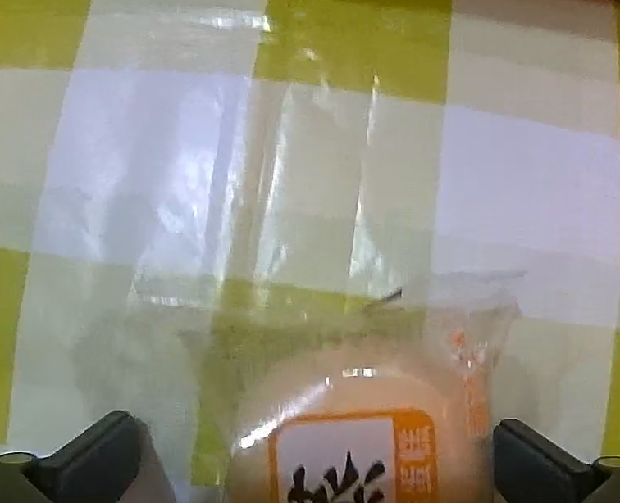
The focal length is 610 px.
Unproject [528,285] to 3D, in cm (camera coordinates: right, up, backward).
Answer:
(5.9, -0.9, -15.9)

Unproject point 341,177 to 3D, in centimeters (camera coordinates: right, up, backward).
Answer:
(0.8, 2.0, -16.4)

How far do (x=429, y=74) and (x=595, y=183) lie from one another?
5.8cm

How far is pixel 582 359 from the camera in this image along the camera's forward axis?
0.155 metres

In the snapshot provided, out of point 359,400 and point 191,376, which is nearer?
point 359,400

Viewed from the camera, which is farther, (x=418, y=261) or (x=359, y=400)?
(x=418, y=261)

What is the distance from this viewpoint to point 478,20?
17.2cm

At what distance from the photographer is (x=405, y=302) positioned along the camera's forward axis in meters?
0.158

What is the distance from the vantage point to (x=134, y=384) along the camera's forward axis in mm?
154

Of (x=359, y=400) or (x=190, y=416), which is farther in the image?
(x=190, y=416)

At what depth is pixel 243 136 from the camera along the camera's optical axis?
16.6cm

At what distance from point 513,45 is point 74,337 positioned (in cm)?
15.2

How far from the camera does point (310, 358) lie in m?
0.126

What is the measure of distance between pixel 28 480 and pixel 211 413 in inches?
2.52

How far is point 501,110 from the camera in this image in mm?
167

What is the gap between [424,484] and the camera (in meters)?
0.115

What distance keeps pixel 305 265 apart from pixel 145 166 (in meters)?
0.052

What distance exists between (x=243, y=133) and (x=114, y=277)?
0.052 meters

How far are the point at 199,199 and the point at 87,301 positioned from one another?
1.62 inches

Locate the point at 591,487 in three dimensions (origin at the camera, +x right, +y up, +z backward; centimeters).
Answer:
(5.1, -4.2, -9.6)

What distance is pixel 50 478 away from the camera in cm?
9.8
